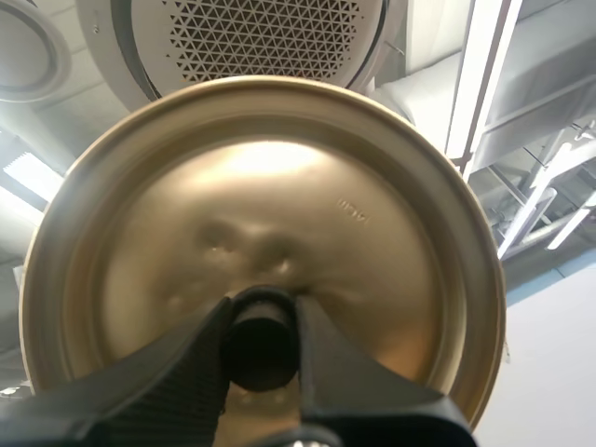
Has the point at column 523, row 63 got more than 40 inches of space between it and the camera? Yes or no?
Yes
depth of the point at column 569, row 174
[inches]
182.7 inches
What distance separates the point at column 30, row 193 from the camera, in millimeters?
954 millimeters
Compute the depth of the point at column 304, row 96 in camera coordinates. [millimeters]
131 millimeters
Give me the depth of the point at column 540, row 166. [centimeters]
345.3 centimeters
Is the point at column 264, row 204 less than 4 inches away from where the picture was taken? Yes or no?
No
